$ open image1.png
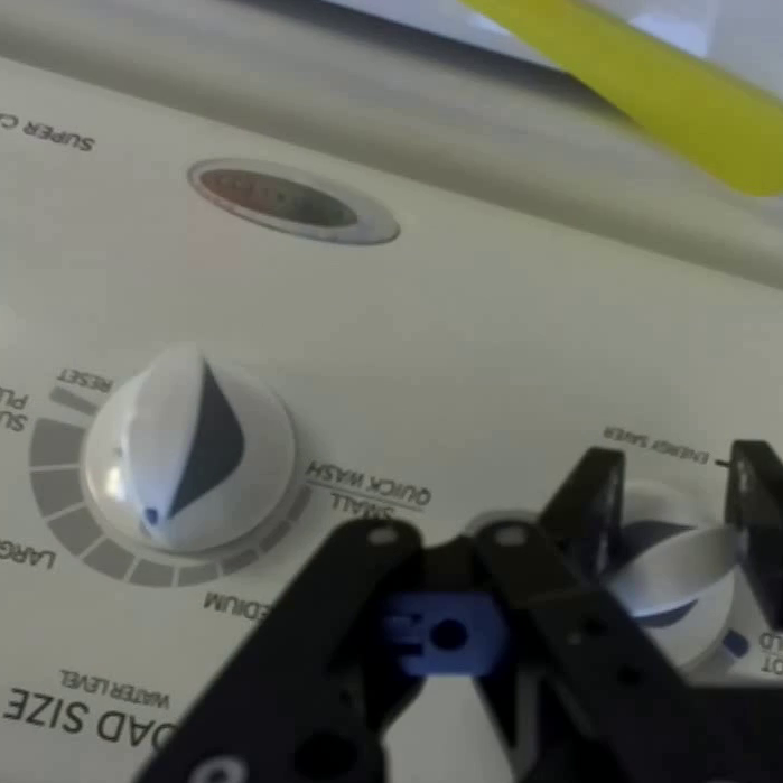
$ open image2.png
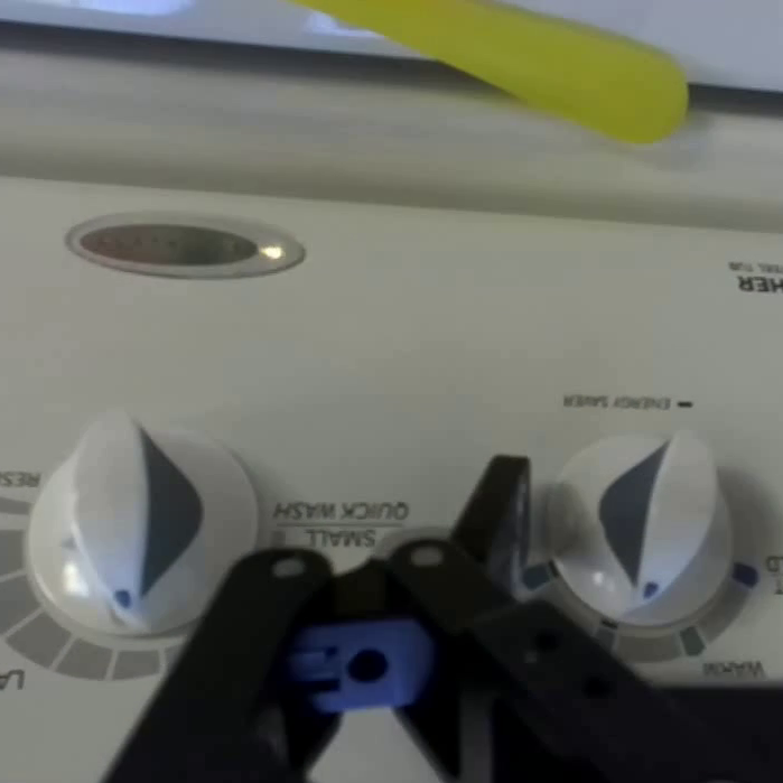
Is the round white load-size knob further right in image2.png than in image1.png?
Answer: yes
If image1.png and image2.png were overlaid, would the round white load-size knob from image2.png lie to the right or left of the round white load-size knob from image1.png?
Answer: right
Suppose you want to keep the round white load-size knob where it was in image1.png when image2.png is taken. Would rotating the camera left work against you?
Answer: yes
